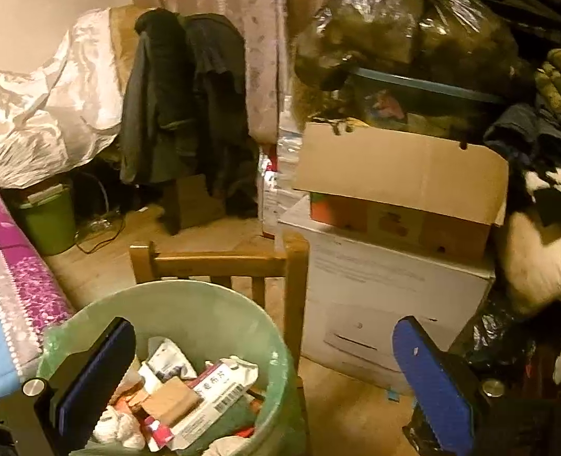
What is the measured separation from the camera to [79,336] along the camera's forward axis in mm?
284

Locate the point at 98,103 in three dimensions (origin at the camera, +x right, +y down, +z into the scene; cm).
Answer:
(-84.6, -58.4, 124.9)

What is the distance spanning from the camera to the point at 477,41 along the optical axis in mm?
341

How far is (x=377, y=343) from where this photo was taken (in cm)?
71.0

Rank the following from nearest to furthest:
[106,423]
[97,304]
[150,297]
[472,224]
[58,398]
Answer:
[58,398] → [106,423] → [97,304] → [150,297] → [472,224]

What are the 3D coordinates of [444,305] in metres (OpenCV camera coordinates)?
(0.335, 0.156, 0.581)

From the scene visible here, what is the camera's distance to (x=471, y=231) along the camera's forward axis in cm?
53.8

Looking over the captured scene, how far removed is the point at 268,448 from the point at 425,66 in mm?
505

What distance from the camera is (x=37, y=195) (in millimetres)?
1099

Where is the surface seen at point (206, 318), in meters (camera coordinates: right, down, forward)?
(-0.086, 0.106, 0.360)

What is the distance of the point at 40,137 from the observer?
41.43 inches

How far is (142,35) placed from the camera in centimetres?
96.3

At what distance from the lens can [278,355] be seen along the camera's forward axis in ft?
0.90

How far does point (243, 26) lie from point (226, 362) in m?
1.29

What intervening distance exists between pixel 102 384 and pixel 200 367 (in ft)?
1.08

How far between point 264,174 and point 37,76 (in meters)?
1.39

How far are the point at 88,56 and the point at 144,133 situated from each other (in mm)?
748

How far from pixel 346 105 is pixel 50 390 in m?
0.80

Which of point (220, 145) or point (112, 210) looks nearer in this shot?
point (220, 145)

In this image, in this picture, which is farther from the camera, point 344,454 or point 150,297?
point 344,454

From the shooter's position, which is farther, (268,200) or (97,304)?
(268,200)

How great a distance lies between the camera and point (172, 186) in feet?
4.64

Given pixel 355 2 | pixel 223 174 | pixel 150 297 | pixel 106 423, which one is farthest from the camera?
pixel 223 174
